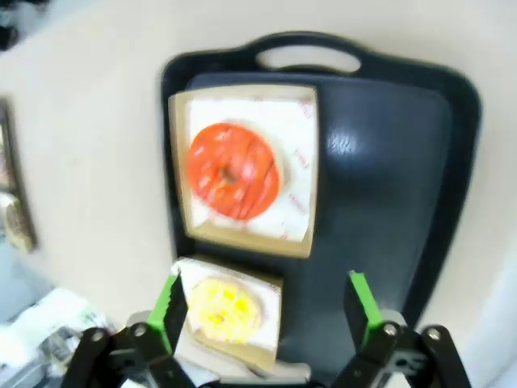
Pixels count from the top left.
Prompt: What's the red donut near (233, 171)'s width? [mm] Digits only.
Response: 92

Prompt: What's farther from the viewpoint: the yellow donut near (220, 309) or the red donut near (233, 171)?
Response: yellow donut

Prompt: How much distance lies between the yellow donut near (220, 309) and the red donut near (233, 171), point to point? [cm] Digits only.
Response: 16.9

